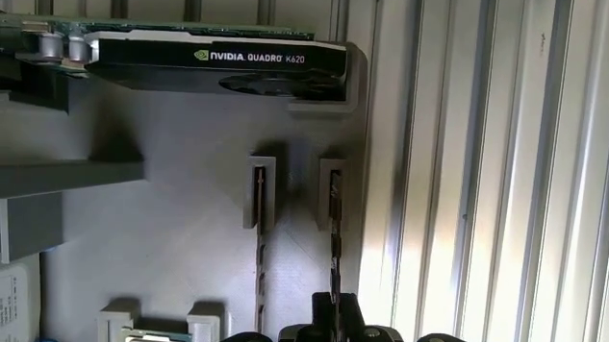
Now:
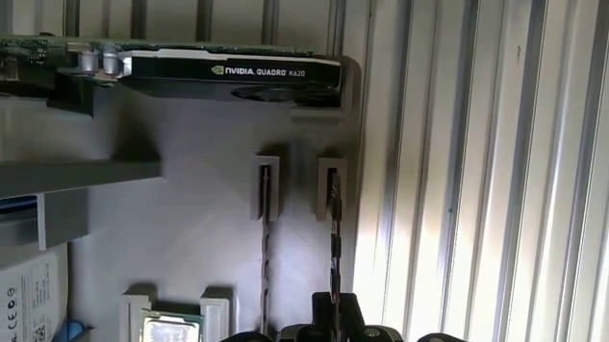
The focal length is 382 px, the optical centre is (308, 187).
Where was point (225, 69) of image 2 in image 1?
[210, 54]
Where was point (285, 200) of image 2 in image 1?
[282, 206]
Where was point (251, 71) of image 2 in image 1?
[241, 57]
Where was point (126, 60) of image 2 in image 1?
[94, 43]
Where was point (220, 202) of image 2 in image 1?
[210, 208]
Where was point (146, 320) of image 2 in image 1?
[127, 339]
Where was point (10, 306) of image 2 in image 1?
out of view
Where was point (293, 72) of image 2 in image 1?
[291, 58]
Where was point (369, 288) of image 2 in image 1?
[376, 303]
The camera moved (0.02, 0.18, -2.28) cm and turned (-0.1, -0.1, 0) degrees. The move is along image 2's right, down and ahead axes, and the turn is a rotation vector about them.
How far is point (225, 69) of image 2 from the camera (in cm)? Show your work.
Same point in image 1: (210, 54)
Lens distortion: small
With the camera's turn undone = (210, 54) rotated by (0.1, 0.1, 0) degrees = (211, 53)
Disparity in y = 53 - 69 = -16 px
Pixels from centre = 53 - 187 = -134 px
Depth = (focal length * move down - pixels from centre * move ahead) / disparity = (382 * 0.18 - (-134) * (-2.28)) / (-16) = (68.76 - 305.52) / (-16) = -236.76 / (-16) = 14.8 cm
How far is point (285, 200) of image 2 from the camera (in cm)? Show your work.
Same point in image 1: (282, 206)
Lens distortion: small
With the camera's turn undone = (282, 206) rotated by (0.1, 0.1, 0) degrees = (283, 205)
Disparity in y = 205 - 200 = 5 px, too small to triangulate
Depth ~ 22.5 cm
